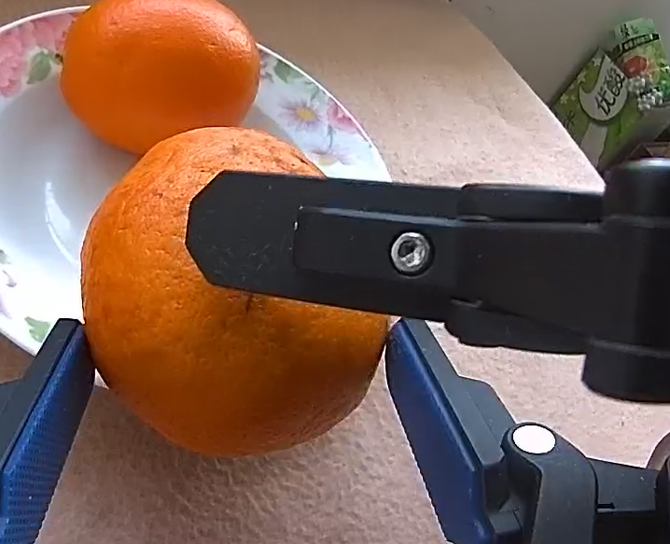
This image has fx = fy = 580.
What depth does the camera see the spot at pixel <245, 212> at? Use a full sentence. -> From the lens, the spot at pixel <245, 212> is about 8.7 cm away.
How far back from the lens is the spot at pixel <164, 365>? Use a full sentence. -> In camera coordinates, the spot at pixel <164, 365> has a depth of 9.9 cm.
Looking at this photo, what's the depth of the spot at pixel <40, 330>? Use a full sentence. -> The spot at pixel <40, 330> lies at roughly 13.7 cm from the camera.
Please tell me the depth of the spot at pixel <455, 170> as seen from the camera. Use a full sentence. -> The range from the camera to the spot at pixel <455, 170> is 31.2 cm.
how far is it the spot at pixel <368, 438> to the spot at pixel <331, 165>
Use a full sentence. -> In the real scene, the spot at pixel <368, 438> and the spot at pixel <331, 165> are separated by 11.1 cm, point to point.
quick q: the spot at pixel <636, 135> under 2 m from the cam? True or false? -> true
